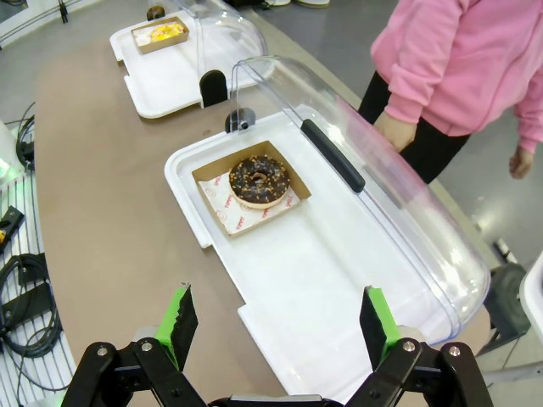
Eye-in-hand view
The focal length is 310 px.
| the chocolate donut located at (259, 180) z distance from camera | 476 mm. |
| width across the chocolate donut located at (259, 180) | 89 mm. |
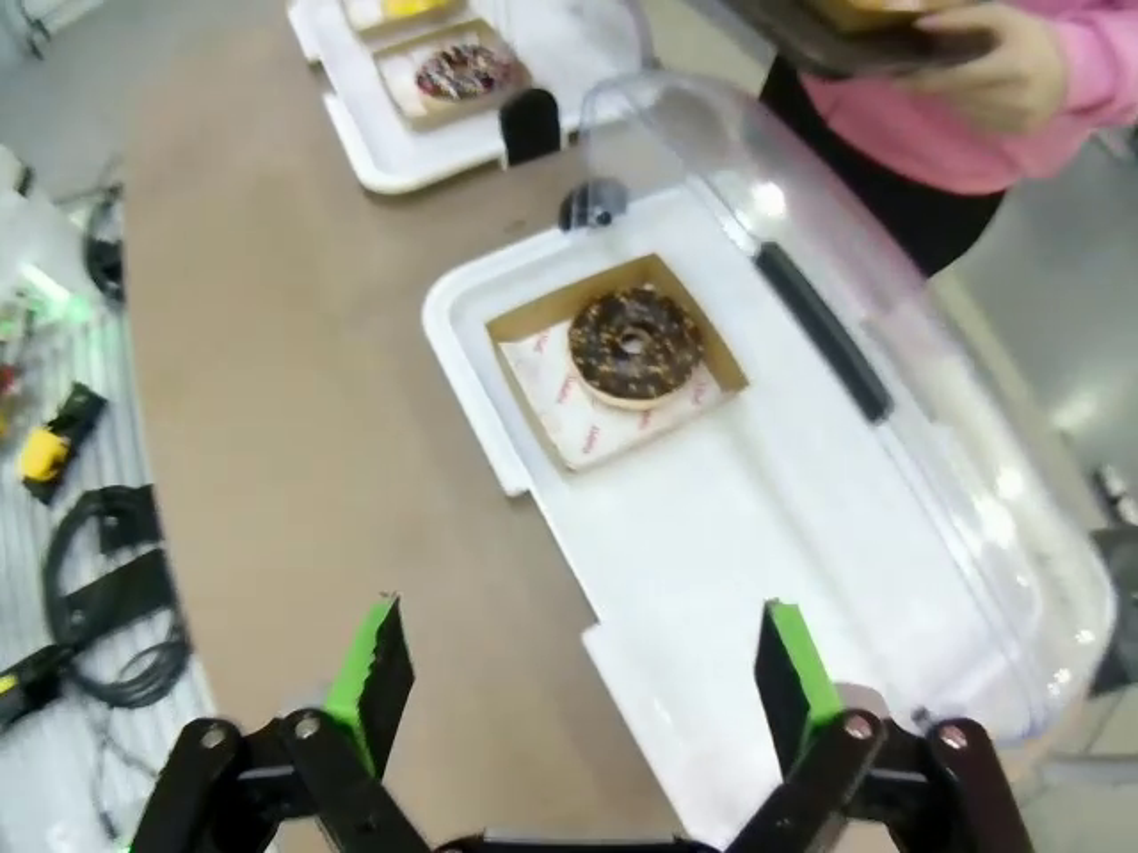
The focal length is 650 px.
| the dark chocolate donut located at (633, 342) z distance from camera | 447 mm. |
| width across the cardboard box located at (527, 327) | 146 mm. |
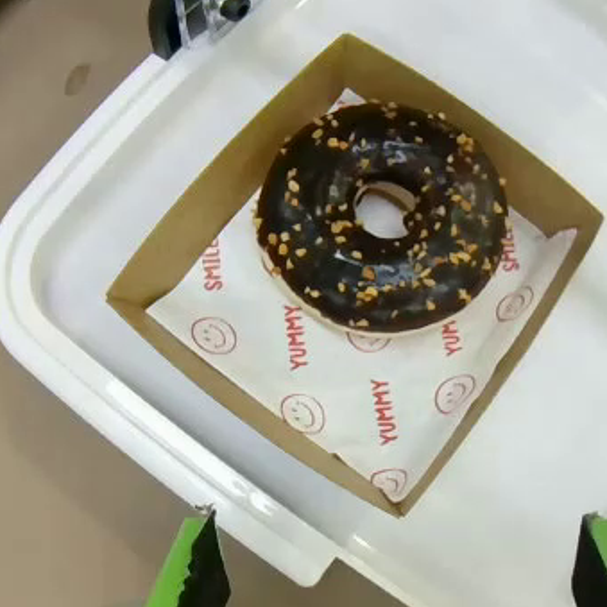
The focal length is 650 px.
| the dark chocolate donut located at (367, 283) z distance from camera | 219 mm. |
| width across the dark chocolate donut located at (367, 283) | 89 mm. |
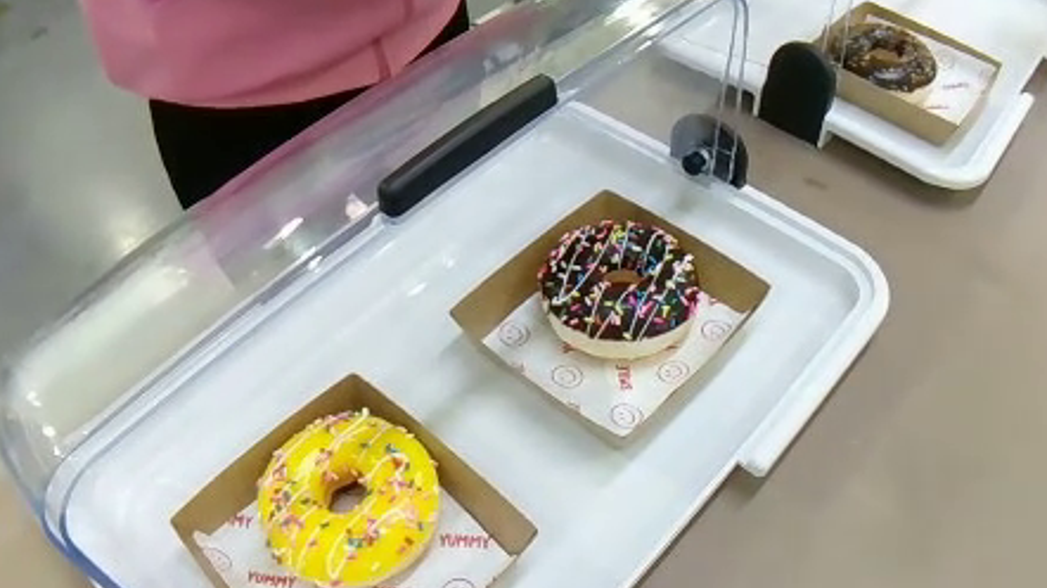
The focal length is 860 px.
| the sprinkled donut located at (617, 283) z distance from camera | 485 mm. |
| width across the sprinkled donut located at (617, 283) | 90 mm. |
